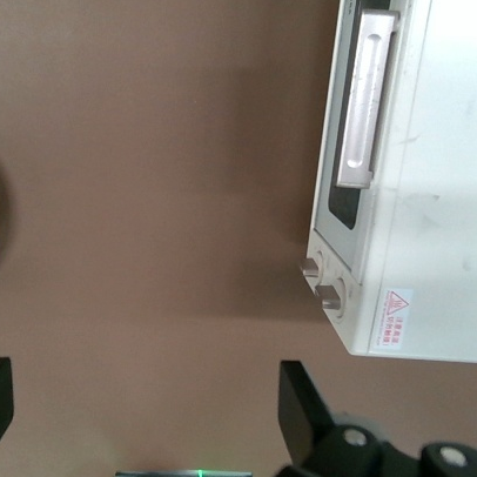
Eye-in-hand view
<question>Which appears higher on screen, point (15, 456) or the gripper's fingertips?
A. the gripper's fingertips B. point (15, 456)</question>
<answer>A</answer>
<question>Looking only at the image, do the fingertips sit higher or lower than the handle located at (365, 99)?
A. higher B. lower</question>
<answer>B</answer>
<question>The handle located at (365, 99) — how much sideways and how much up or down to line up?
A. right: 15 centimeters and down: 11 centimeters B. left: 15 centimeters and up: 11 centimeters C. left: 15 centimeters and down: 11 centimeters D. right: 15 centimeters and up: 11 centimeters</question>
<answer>D</answer>
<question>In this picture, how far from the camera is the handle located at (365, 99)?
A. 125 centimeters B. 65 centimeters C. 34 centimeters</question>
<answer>C</answer>
